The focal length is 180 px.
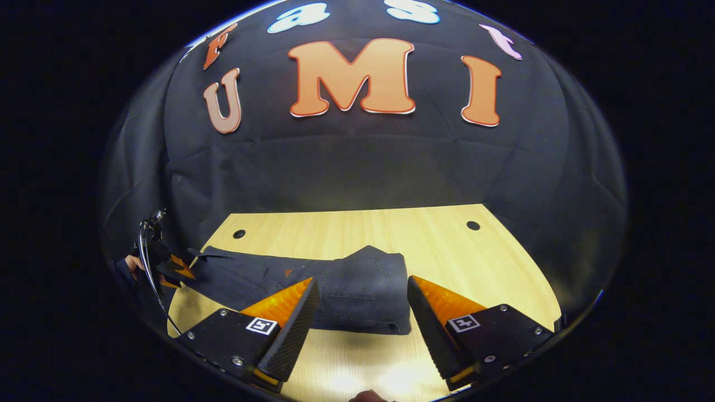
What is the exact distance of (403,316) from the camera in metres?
0.28

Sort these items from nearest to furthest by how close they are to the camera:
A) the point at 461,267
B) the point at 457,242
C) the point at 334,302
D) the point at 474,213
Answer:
the point at 334,302 → the point at 461,267 → the point at 457,242 → the point at 474,213

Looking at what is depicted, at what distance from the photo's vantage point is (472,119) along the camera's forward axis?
424 millimetres

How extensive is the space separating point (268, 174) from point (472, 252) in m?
0.76

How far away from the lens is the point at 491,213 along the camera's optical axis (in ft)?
2.20

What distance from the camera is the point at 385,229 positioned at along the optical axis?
56.5cm

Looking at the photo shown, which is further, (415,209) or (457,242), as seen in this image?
(415,209)

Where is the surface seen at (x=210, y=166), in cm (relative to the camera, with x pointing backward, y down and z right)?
(-61.1, -21.0, -69.2)

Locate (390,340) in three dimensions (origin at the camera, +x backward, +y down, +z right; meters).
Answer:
(-0.241, 0.286, 0.058)

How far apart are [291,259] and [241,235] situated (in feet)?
0.87

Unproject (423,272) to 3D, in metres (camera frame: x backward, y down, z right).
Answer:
(-0.402, 0.189, 0.162)

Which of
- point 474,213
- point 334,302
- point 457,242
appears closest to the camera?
point 334,302

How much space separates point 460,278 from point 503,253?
20.9cm

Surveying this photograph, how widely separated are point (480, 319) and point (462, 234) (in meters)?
0.54

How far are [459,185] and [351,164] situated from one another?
1.339 feet

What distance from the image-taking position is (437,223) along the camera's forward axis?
1.903 ft

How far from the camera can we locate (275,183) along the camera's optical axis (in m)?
0.63

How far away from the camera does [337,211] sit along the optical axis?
686mm

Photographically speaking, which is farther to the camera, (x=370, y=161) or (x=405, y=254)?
(x=370, y=161)

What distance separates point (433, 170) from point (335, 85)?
43.7 centimetres

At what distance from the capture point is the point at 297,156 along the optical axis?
550 millimetres

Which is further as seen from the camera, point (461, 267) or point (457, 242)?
point (457, 242)

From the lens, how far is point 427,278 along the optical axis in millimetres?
381
